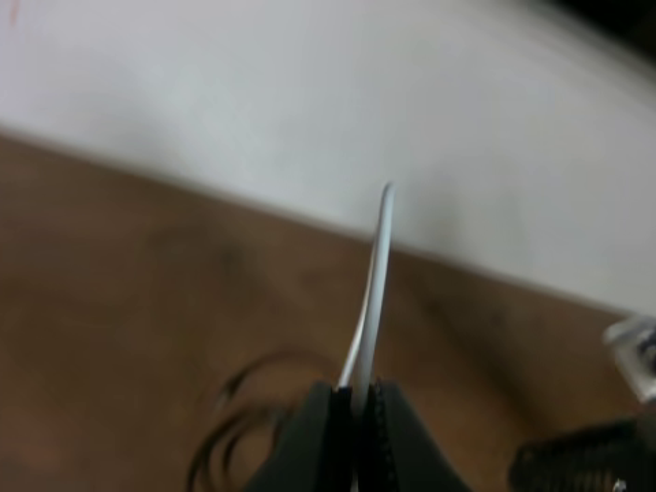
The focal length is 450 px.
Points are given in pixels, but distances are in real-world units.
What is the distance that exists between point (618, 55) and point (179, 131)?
1.680ft

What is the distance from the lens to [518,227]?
0.671 meters

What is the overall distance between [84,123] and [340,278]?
1.225ft

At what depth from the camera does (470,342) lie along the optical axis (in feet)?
2.197

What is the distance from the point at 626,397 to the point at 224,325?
2.322 feet

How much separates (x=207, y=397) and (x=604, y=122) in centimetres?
55.3

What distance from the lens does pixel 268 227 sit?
2.072ft

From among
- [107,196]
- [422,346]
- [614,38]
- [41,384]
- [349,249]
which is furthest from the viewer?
[349,249]

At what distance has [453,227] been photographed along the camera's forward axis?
2.217 feet

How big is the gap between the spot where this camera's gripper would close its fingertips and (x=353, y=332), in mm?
508

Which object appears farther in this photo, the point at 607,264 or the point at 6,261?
the point at 607,264

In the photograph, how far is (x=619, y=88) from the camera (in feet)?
1.541

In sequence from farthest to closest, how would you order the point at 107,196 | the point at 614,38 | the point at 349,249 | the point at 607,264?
the point at 607,264
the point at 349,249
the point at 107,196
the point at 614,38

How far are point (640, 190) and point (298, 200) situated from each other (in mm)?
483

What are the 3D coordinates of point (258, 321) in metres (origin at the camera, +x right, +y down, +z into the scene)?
(-0.083, 0.093, 0.550)

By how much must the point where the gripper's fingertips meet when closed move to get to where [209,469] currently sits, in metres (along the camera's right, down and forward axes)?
(-0.121, 0.187, 0.350)

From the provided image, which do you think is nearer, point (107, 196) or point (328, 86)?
point (328, 86)

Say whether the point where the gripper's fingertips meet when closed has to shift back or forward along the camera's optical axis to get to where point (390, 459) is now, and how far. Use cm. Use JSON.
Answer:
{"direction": "back", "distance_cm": 3.1}

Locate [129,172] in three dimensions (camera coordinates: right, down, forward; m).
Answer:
(-0.256, -0.095, 0.590)

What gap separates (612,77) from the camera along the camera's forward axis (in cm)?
46.1

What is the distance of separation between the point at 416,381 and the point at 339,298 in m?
0.153

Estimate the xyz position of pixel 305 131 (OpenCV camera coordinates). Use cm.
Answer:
(-2.6, -13.7, 53.5)

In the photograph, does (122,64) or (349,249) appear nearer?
(122,64)

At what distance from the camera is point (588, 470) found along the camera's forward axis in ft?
0.798

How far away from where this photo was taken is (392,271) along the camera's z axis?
0.684 meters

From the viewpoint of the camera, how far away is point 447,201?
0.626 m

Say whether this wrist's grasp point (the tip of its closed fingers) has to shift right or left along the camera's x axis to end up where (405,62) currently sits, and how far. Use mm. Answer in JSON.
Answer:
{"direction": "right", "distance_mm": 75}
